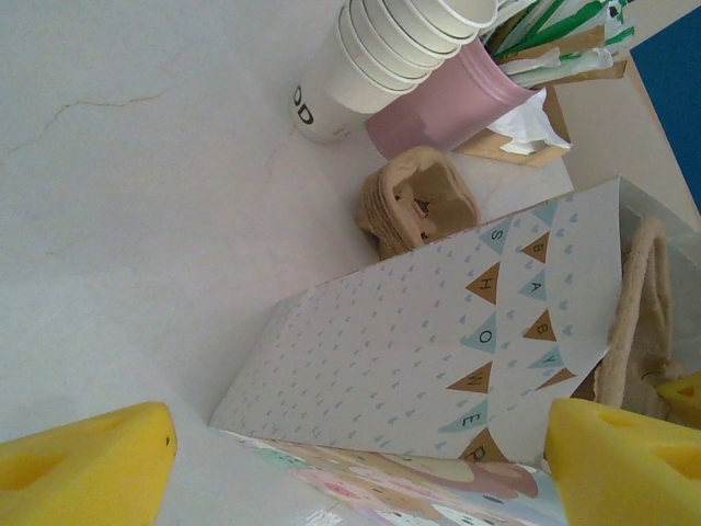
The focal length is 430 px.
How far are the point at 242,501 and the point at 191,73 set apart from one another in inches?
13.54

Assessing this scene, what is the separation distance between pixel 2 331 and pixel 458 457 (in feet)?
0.886

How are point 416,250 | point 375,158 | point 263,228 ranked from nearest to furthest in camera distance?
point 416,250 → point 263,228 → point 375,158

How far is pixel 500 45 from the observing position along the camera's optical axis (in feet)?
1.299

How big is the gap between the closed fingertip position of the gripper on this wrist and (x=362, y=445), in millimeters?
73

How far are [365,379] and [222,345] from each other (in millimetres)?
172

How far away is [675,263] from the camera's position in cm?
17.3

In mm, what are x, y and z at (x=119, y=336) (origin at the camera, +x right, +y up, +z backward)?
(-154, -50, -284)

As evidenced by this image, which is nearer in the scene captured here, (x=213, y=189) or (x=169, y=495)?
(x=169, y=495)

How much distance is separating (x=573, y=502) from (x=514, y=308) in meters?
0.068

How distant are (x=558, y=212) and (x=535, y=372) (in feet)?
0.214

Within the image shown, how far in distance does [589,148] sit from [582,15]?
18.33 inches

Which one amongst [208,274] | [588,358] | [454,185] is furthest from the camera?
[454,185]

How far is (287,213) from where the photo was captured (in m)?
0.386

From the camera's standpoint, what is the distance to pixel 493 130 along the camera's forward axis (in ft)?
1.695

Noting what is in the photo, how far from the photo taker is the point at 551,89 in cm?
64.5

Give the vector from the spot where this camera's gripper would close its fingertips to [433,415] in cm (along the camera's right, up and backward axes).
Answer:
(2.5, -1.5, -4.6)

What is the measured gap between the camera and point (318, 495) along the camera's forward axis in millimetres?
327

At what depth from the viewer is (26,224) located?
10.76 inches

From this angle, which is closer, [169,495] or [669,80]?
[169,495]

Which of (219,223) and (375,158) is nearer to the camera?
(219,223)

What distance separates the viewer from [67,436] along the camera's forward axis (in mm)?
75

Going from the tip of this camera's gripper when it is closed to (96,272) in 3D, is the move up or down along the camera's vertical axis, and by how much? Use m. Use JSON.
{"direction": "up", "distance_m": 0.028}

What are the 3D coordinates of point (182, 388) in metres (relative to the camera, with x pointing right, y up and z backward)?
(-0.117, -0.087, -0.297)

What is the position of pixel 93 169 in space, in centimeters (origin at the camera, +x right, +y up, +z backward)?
(-18.4, 6.7, -30.5)

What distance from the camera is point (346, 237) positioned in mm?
416

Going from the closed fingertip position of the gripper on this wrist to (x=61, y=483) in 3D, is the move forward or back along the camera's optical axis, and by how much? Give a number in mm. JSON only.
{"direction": "back", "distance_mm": 32}
